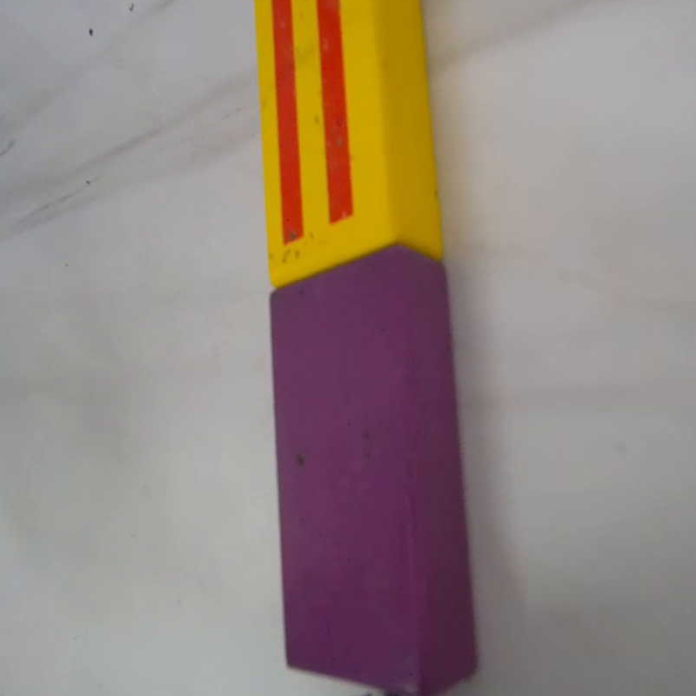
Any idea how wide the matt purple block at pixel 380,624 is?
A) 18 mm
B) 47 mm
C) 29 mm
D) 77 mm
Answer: C
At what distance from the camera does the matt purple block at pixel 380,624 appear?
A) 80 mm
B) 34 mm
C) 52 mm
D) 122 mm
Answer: A
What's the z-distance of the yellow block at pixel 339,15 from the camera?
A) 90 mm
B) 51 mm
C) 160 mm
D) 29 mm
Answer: A
